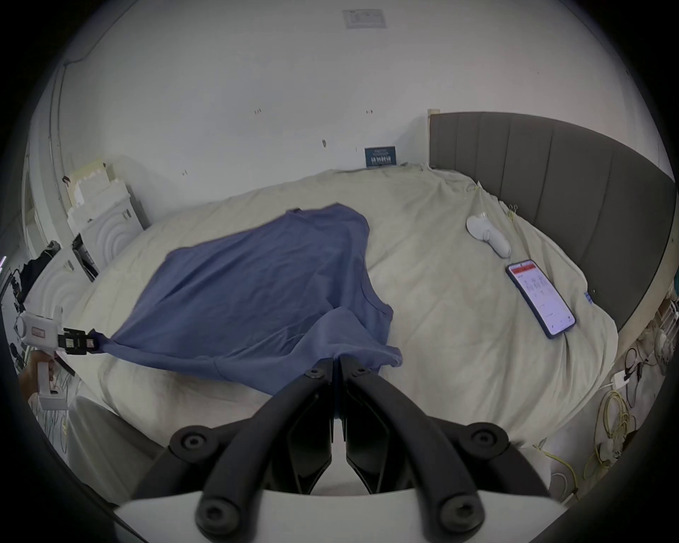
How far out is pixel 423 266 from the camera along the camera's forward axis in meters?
0.33

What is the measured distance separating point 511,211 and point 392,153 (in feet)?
2.75

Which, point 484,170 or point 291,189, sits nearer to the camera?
point 484,170

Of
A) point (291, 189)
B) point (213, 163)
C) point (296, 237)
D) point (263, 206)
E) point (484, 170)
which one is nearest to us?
point (296, 237)

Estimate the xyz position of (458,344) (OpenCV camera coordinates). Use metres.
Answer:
(0.151, 0.093, 0.218)

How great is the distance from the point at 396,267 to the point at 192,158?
143.8 centimetres

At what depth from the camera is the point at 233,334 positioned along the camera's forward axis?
0.28 m

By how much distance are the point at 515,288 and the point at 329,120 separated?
1.12 m

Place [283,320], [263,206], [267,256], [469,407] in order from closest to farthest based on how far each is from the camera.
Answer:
[469,407]
[283,320]
[267,256]
[263,206]

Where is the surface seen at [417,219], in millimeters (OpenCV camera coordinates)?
(182, -123, 440)

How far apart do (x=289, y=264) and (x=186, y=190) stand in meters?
1.34

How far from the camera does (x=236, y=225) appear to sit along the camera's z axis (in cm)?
60.4

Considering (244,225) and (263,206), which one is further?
(263,206)

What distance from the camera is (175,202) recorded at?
3.699 ft

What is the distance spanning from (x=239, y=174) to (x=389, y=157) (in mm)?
913

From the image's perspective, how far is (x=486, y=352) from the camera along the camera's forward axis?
19.8cm

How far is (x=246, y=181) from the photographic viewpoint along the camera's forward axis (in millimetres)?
1092

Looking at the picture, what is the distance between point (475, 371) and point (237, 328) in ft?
1.12

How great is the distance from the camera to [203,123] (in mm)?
818

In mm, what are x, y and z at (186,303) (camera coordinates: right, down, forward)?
(-318, 66, 335)

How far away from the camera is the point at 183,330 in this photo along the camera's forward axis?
28.2 centimetres

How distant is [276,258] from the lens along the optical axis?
404 millimetres

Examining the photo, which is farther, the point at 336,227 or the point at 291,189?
the point at 291,189
